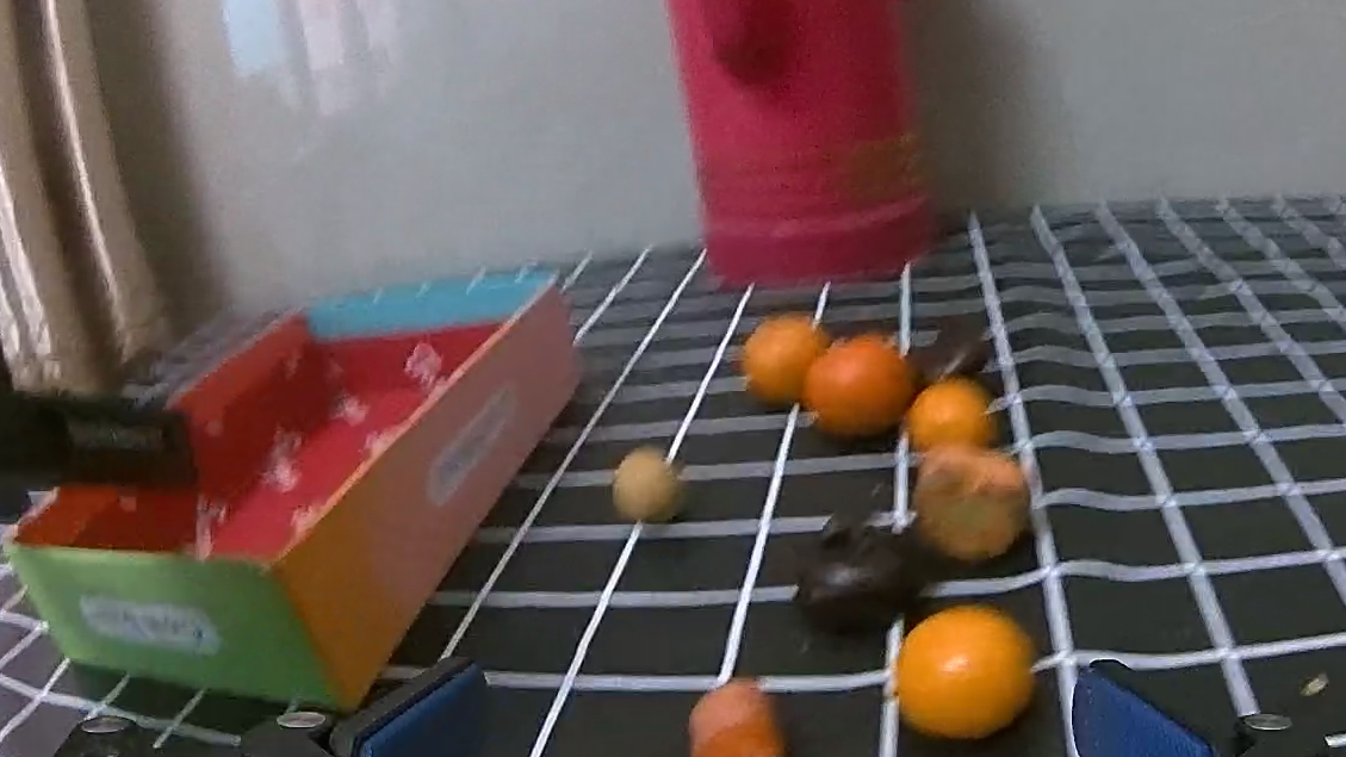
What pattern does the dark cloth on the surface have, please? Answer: The dark cloth has a grid pattern of white lines.
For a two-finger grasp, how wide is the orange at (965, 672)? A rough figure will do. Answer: Around 0.03 meters across.
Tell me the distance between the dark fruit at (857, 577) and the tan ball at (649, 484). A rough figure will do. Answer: About 0.09 meters, straight-line.
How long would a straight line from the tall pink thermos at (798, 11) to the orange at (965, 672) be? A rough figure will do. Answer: 0.38 meters or so.
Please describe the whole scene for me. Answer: Several orange, tan and dark round items, which look like fruits or vegetables, are spread over a surface covered with a dark checked cloth. A colourful open box sits on the left, and a tall pinkish-red container stands towards the back near a pale wall. Parts of a gripper with blue pads can be seen along the bottom edge.
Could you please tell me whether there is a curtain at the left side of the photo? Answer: Yes, a beige curtain hangs at the left side.
